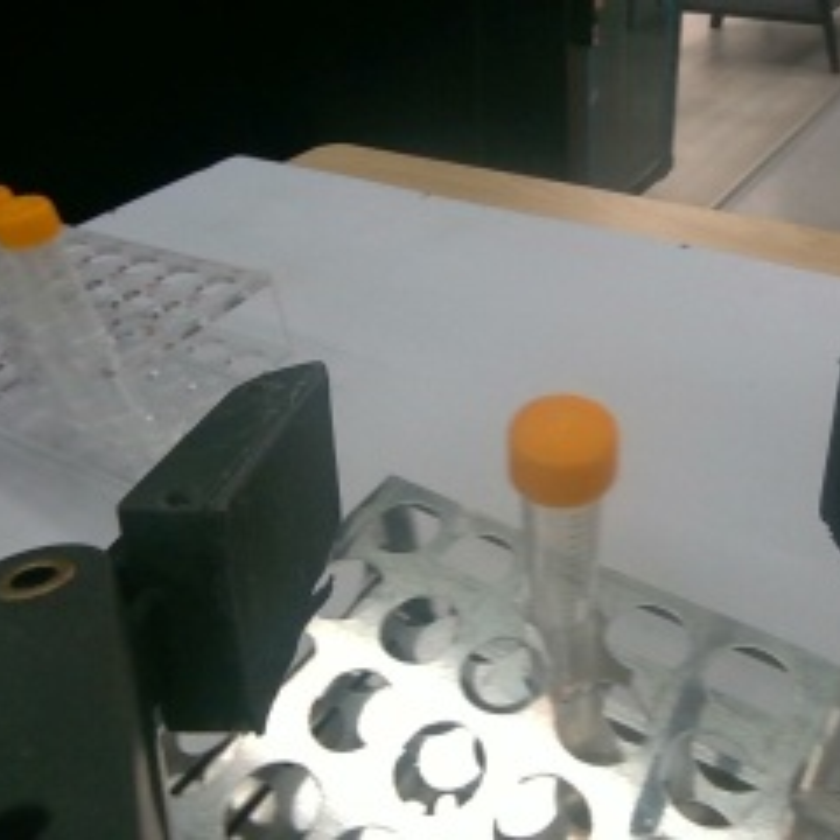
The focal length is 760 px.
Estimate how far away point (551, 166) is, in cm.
163.0
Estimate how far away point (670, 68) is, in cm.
196.2
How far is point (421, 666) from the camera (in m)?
0.167
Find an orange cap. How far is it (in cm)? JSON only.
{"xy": [561, 435], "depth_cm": 14.0}
